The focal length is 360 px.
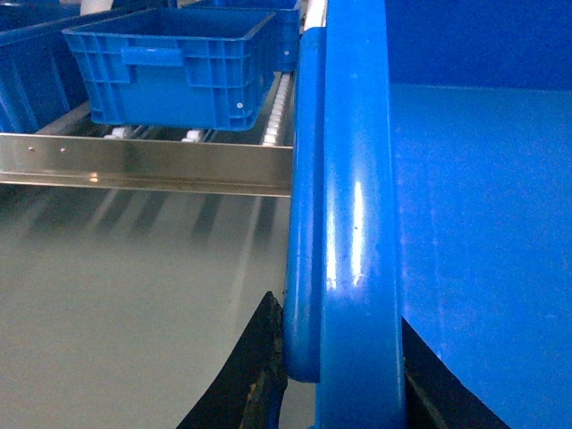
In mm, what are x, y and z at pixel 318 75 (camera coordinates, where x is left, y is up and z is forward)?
(-6, 37, 91)

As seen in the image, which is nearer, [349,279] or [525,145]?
[349,279]

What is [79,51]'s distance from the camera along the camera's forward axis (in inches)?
24.44

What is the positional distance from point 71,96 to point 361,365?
2.816ft

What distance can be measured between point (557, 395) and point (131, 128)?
760mm

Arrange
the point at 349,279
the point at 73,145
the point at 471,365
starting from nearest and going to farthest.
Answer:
the point at 349,279, the point at 471,365, the point at 73,145

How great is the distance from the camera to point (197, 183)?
67.1cm

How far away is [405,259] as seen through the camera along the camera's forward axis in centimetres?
23.8

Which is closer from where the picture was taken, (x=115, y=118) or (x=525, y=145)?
(x=525, y=145)

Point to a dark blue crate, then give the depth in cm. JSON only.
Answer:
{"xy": [22, 71], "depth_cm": 61.4}

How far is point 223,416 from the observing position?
2.46 inches

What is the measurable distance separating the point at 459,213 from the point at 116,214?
996 mm

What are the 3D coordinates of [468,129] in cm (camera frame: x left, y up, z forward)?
(-13.0, 6.9, 27.1)

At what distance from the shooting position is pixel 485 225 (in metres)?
0.242

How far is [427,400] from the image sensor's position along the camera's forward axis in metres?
0.062

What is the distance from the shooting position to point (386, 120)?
82 mm

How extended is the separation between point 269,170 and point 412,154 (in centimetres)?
40.8

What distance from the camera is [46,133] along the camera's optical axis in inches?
24.98
